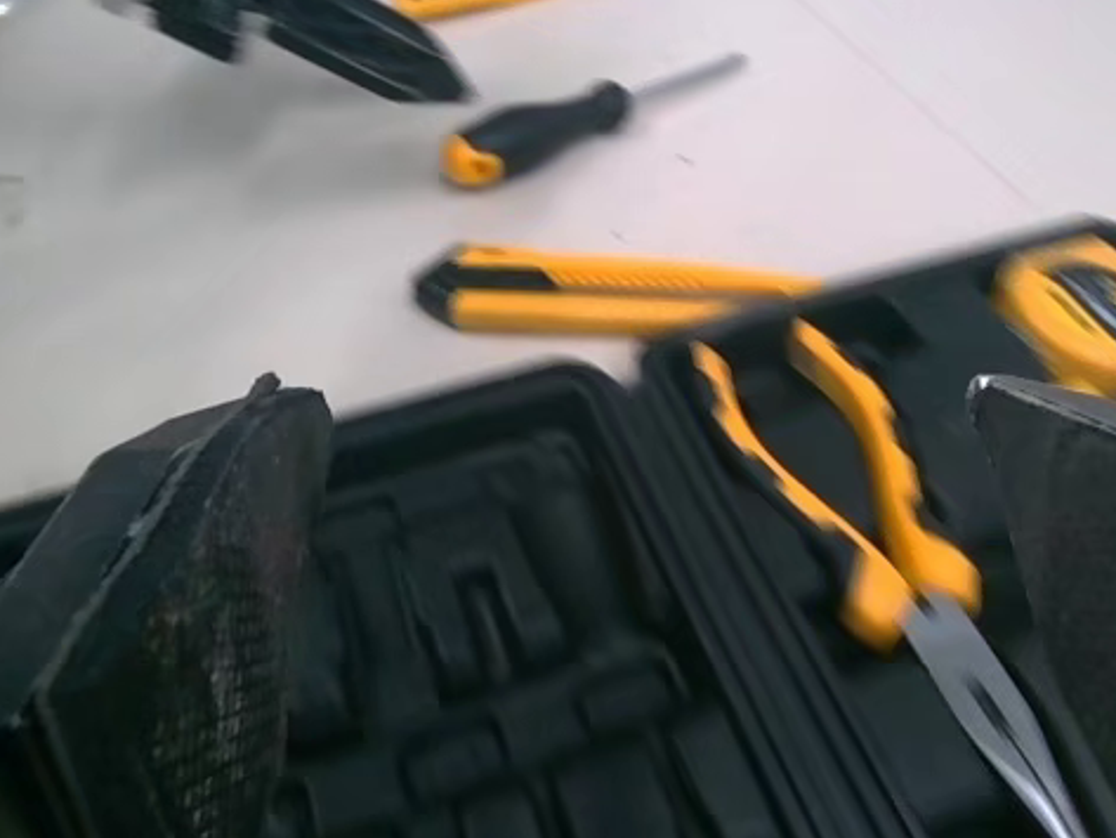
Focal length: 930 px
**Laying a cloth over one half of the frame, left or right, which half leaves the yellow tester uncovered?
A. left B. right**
A

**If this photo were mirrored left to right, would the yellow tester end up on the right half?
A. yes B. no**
B

